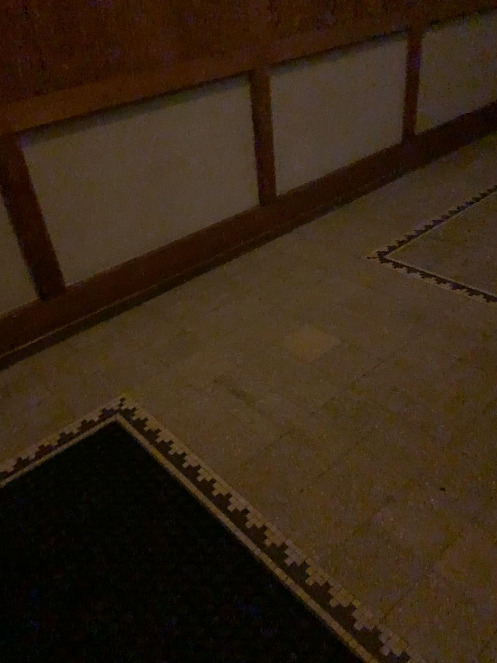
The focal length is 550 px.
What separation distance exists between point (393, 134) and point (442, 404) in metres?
2.20

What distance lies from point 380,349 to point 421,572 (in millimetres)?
952

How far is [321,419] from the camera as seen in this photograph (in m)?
1.91

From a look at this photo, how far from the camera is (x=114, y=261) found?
252 cm

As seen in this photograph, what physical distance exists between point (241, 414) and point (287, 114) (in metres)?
1.70

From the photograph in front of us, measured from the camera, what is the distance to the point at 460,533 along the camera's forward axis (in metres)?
1.50

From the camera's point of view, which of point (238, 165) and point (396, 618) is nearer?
point (396, 618)

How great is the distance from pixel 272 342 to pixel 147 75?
1.21m

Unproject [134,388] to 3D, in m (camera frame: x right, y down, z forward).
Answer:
(-0.44, 0.25, 2.13)

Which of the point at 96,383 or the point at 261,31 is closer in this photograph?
the point at 96,383

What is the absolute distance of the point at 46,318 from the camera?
237 centimetres

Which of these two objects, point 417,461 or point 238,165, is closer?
point 417,461

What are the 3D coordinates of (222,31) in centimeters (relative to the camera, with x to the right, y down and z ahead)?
(-11, -128, 241)

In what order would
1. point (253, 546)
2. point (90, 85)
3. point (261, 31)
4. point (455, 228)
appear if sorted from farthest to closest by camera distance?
1. point (455, 228)
2. point (261, 31)
3. point (90, 85)
4. point (253, 546)

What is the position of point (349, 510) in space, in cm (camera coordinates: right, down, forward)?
(30, 54, 159)

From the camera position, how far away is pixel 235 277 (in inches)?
110

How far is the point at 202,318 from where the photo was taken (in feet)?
8.21

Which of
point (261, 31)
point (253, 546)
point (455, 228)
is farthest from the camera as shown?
point (455, 228)

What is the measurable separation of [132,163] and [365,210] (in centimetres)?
152

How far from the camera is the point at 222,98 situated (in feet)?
8.44

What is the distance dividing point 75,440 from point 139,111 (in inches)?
53.7

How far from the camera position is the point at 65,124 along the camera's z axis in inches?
83.6

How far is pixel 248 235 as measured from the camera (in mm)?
2986
